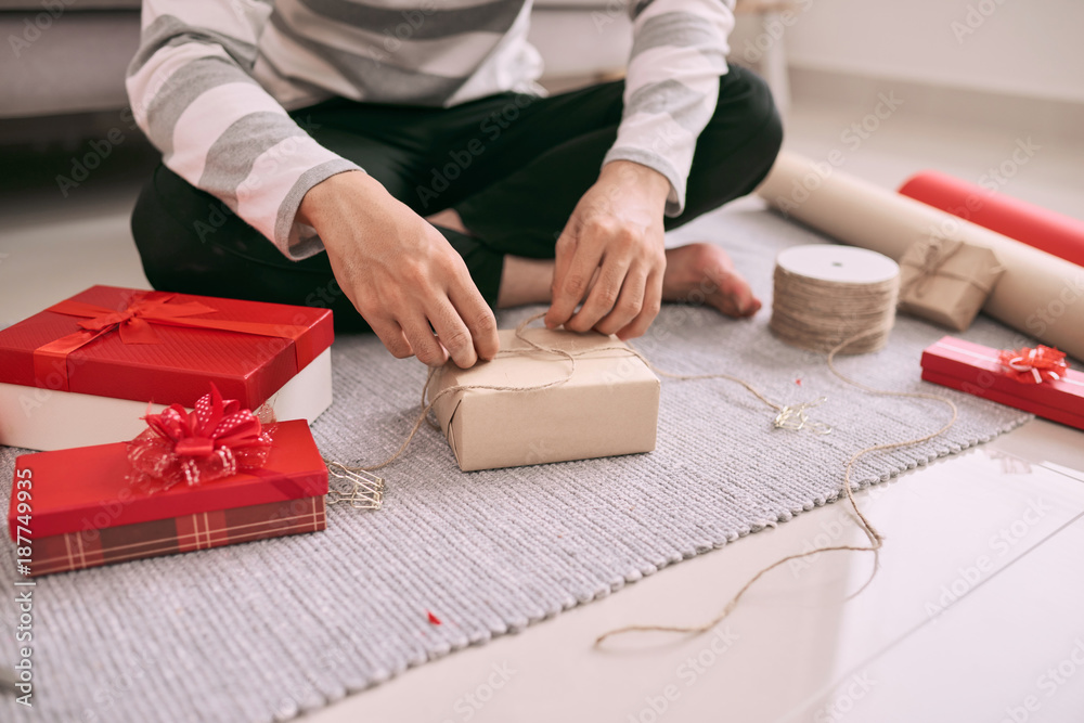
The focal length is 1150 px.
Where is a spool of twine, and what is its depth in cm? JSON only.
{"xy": [835, 298], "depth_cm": 107.2}
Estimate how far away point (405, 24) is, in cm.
107.7
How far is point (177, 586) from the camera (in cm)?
73.5
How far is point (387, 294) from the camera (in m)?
0.812
